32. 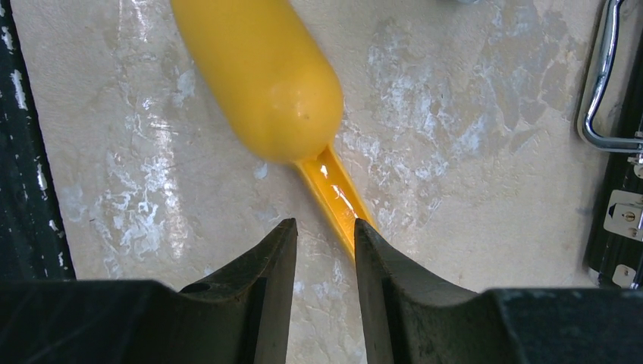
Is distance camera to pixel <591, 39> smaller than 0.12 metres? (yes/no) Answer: No
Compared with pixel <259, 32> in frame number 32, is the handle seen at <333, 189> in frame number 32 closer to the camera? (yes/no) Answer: No
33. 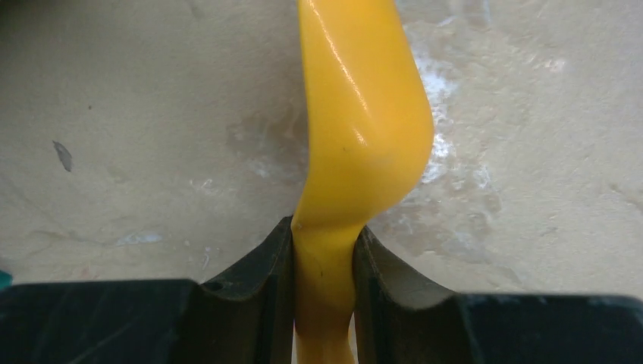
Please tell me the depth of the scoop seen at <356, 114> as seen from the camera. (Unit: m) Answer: 0.089 metres
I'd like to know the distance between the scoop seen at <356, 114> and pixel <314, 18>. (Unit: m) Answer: 0.030 metres
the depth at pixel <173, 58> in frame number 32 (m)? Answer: 0.168 metres
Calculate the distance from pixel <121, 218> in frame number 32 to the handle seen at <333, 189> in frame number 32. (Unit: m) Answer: 0.118 metres
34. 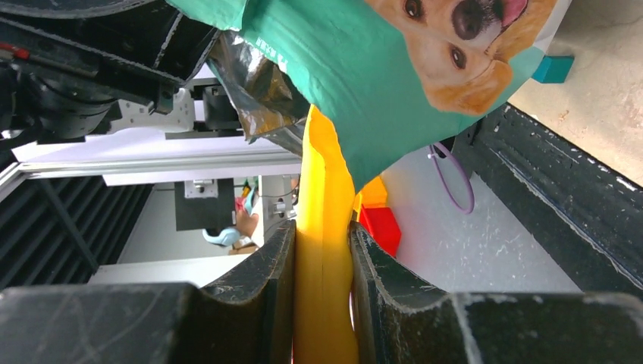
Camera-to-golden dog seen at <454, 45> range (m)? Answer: 0.176 metres
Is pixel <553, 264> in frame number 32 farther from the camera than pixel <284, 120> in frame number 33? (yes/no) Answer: Yes
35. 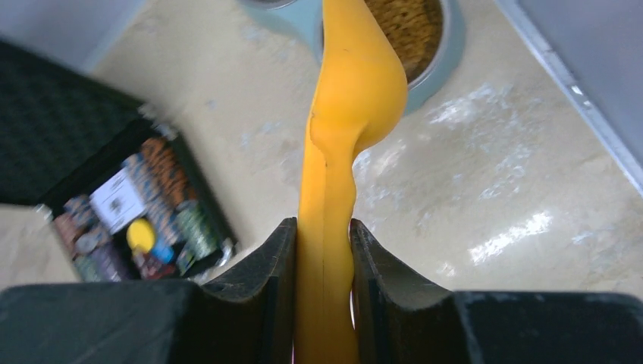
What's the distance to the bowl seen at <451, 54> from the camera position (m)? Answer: 0.326 metres
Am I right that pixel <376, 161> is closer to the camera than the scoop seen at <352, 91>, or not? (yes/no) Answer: No
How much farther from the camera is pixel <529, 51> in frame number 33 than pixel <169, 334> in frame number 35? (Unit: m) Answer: 0.103 metres
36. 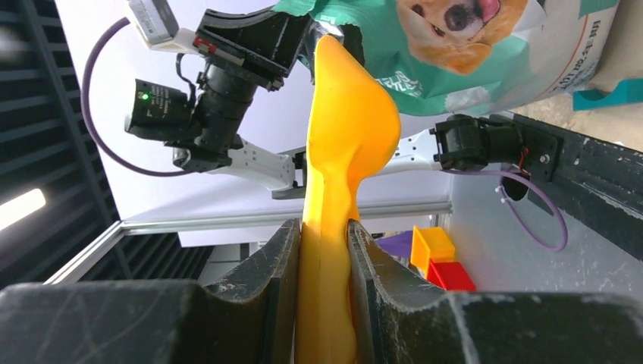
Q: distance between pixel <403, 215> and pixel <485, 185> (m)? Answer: 0.262 metres
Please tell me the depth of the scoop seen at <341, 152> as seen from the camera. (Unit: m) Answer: 0.149 metres
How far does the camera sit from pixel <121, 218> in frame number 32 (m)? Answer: 0.181 metres
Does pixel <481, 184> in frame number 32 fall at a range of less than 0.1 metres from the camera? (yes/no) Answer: No
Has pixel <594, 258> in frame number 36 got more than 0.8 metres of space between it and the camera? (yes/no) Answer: No
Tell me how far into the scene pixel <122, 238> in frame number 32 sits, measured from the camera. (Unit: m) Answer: 0.183 metres
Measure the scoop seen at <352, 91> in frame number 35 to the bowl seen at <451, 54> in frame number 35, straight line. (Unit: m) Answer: 0.237 metres
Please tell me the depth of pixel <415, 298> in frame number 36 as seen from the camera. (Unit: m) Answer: 0.069 metres
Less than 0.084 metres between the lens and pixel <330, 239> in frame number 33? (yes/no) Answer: No
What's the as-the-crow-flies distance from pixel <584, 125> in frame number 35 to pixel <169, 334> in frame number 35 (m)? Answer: 0.410 metres
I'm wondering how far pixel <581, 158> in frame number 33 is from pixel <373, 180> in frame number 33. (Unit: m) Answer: 0.110 metres
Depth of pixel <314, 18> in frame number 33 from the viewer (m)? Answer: 0.092 metres
